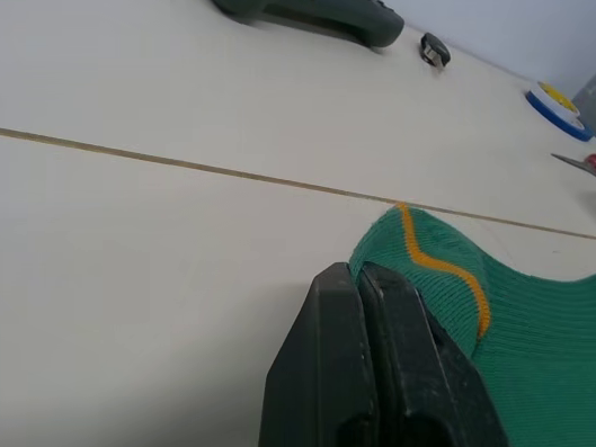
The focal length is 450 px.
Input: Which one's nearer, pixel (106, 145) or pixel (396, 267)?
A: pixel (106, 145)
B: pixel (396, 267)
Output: B
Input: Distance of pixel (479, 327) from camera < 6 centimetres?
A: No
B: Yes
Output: A
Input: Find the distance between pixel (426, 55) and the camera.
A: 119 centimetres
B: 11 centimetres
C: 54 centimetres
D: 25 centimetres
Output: C
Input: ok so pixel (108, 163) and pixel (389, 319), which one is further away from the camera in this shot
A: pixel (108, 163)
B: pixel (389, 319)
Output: A
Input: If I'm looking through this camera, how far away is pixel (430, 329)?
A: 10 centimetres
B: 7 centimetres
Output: B
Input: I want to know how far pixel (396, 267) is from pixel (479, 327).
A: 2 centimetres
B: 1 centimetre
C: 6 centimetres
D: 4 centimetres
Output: D
